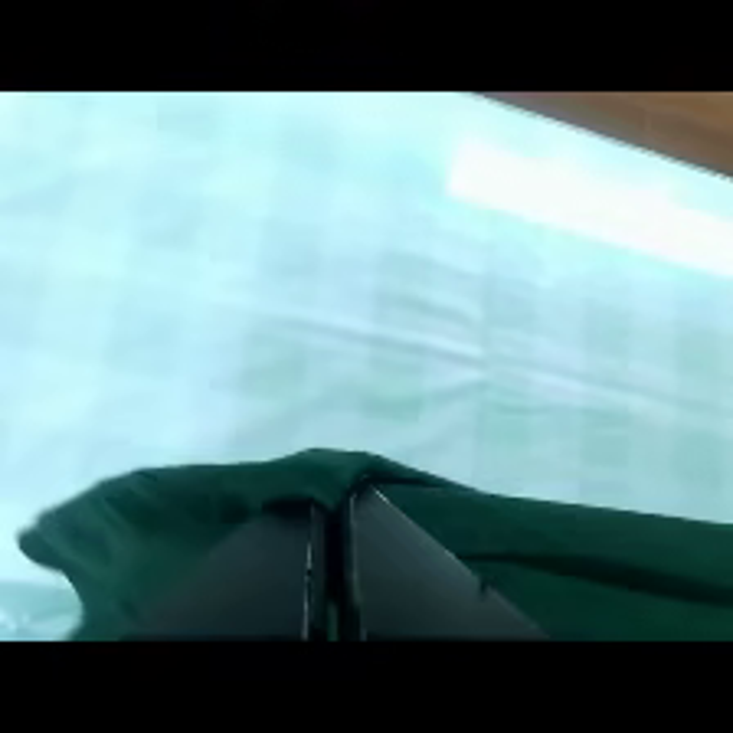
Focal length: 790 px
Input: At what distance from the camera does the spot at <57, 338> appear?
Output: Maybe 433 millimeters.
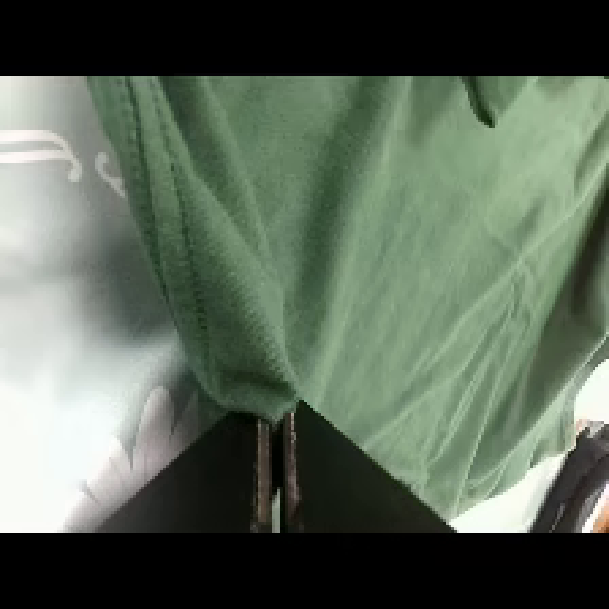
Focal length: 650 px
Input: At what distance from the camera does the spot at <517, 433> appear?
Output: Maybe 464 millimeters.
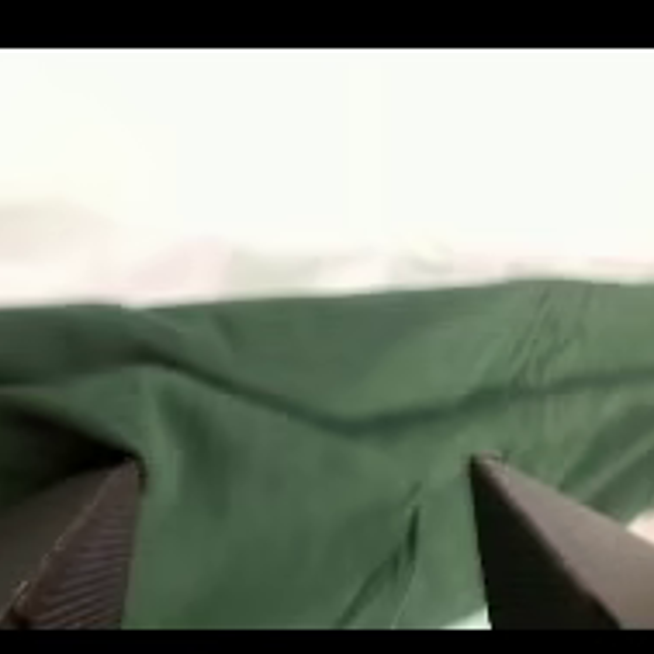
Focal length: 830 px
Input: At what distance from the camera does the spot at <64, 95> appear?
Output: Maybe 199 millimeters.
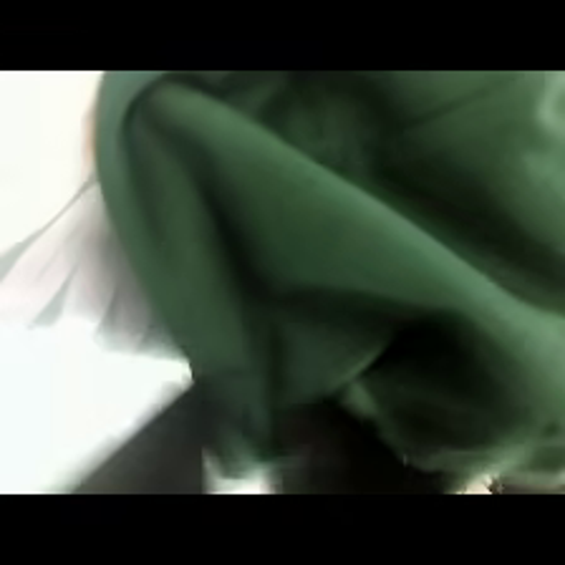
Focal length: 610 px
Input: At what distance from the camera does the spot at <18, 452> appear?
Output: Maybe 170 millimeters.
